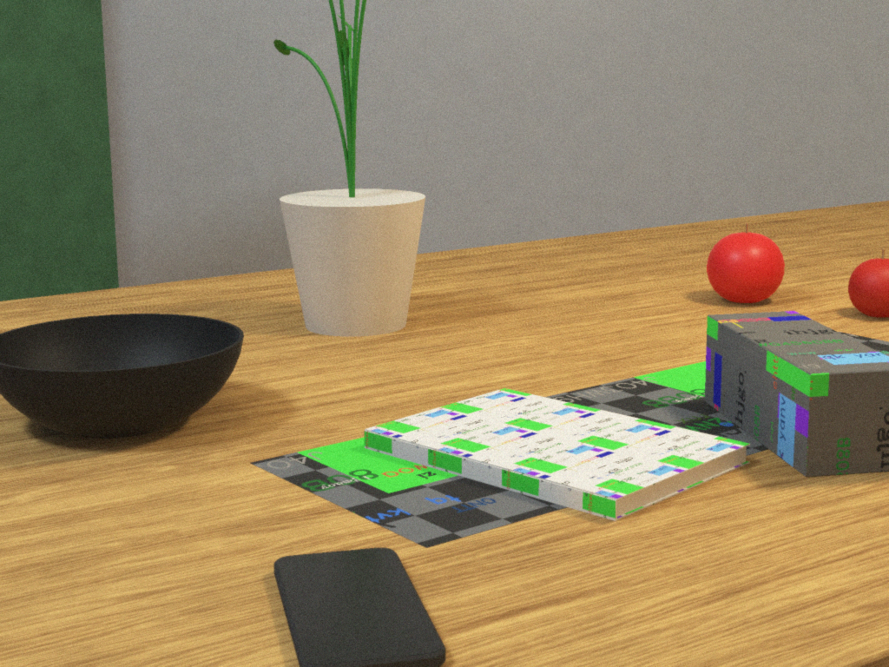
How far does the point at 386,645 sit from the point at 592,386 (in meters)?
0.536

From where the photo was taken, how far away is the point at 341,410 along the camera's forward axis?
1.110 metres

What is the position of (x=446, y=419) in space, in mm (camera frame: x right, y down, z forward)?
(2, 63, 1031)

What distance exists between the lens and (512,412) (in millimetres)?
1045

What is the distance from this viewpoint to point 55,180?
2.438 m

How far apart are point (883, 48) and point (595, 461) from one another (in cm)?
319.7

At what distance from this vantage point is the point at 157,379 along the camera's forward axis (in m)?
0.990

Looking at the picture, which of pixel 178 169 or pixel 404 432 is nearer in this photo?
pixel 404 432

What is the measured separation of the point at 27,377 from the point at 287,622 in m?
0.364

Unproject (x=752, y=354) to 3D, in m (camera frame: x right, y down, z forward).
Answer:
(0.224, 0.015, 1.018)

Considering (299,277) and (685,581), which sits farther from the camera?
(299,277)

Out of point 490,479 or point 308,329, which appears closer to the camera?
point 490,479

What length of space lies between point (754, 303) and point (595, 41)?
240.1 centimetres

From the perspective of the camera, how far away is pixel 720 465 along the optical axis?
0.943 meters

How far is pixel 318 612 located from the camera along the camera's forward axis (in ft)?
2.331

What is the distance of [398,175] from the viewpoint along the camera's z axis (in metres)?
3.851

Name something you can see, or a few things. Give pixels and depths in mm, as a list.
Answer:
- bowl (116, 390): 982 mm
- phone (356, 610): 712 mm

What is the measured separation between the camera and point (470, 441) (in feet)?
3.199
